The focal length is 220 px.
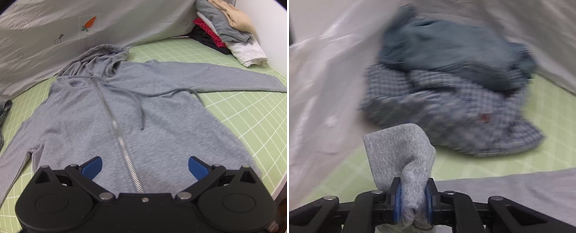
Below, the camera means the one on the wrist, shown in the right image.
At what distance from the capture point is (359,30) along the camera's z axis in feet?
1.38

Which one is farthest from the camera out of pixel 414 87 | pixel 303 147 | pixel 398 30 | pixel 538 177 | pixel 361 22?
pixel 398 30

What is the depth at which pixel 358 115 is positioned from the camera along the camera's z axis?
333 millimetres

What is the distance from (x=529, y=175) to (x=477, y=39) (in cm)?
25.5

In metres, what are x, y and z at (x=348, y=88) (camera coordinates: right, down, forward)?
(-0.150, -0.051, 0.369)

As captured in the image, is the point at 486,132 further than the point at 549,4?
No

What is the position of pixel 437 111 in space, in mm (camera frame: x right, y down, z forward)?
(7, -7, 278)

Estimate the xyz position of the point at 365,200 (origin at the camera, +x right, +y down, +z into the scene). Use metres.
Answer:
(-0.029, 0.037, 0.089)

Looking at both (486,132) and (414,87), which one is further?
(414,87)

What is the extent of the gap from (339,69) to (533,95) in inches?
16.10

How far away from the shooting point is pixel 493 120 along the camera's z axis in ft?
0.96

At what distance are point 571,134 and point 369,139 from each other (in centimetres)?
39.8

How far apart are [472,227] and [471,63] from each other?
0.31 metres

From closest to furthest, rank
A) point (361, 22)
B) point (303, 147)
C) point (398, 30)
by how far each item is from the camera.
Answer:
point (303, 147), point (361, 22), point (398, 30)

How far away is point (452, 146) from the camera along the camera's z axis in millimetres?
290

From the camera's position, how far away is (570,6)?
0.42m

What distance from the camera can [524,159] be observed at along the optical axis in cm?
31.3

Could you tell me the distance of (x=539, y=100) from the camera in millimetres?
449

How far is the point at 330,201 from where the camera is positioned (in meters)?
0.08

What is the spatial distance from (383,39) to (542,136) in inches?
16.13

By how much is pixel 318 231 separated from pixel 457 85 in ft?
0.89

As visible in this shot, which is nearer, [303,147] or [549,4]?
[303,147]

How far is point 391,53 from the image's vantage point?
473mm
